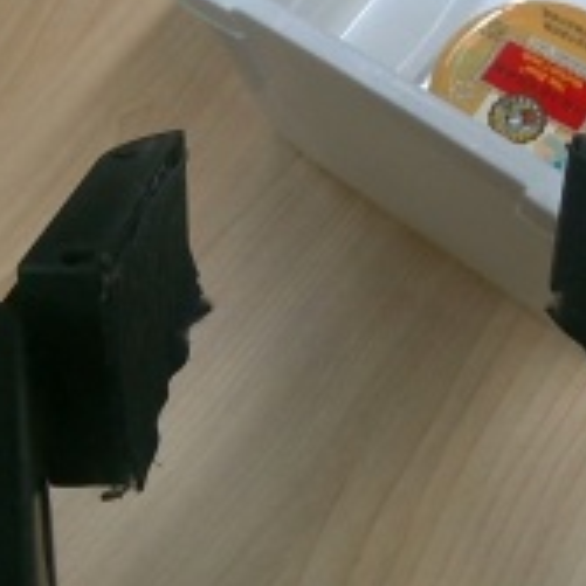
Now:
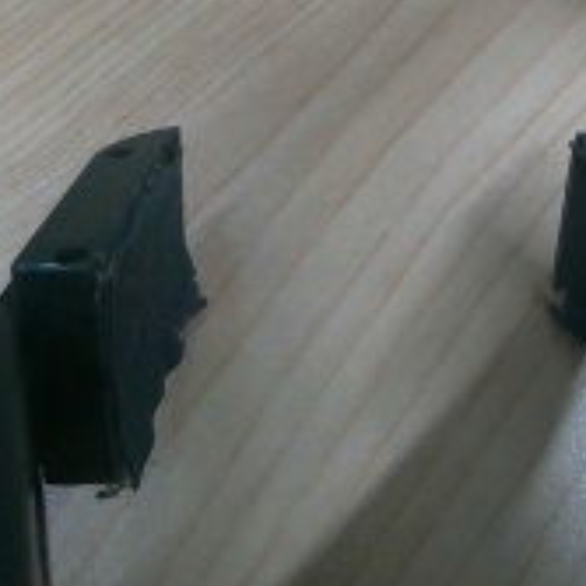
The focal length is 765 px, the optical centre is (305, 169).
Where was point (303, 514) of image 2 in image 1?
out of view
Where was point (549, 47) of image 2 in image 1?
[548, 374]
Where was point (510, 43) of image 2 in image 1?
[527, 374]
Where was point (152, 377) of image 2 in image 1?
on the gripper
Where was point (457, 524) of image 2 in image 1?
out of view
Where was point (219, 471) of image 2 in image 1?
out of view
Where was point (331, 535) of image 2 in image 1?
out of view
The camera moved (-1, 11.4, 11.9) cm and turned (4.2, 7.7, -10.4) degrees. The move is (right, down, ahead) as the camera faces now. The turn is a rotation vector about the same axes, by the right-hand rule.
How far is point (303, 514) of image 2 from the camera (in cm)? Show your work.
Same point in image 1: out of view, so can't triangulate
Estimated depth ≈ 9.4 cm
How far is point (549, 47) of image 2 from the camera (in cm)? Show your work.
Same point in image 1: (548, 374)
Lens distortion: small
Without the rotation = (548, 374) rotated by (-4.2, -7.7, 10.4) degrees = (399, 460)
Shift in y = 460 − 47 = 413 px
Pixels from centre = 460 − 169 = 291 px
Depth = (focal length × move down − pixels from centre × move ahead) / shift = (765 × 11.4 − 291 × 11.9) / 413 = (8721 − 3462.9) / 413 = 5258.1 / 413 = 12.7 cm
